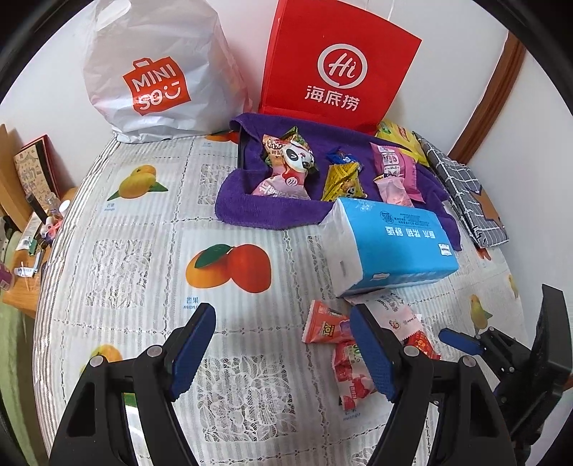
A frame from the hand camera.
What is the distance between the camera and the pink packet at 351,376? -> approx. 155 mm
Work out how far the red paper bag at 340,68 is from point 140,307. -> approx. 417 mm
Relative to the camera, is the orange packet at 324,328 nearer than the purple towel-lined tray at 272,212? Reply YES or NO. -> YES
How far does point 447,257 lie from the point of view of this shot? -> approx. 201 mm
